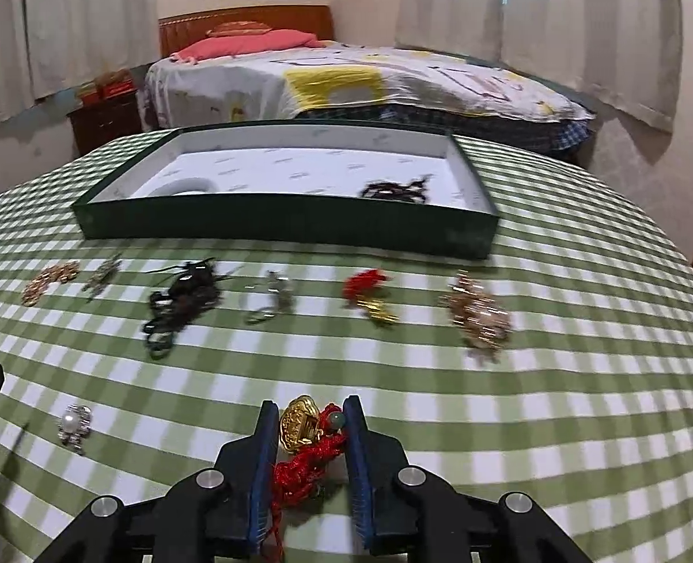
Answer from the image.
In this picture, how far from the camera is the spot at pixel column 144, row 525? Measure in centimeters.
Close to 5.3 centimeters.

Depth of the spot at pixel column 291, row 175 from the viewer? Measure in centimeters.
It's about 32.5 centimeters away.

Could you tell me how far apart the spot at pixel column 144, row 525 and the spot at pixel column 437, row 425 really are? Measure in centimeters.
Somewhere around 11.7 centimeters.

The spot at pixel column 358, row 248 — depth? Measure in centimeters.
Approximately 23.3 centimeters.

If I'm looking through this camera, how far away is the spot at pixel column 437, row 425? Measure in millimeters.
Depth: 136 millimeters.

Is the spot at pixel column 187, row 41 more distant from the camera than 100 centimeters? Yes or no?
yes

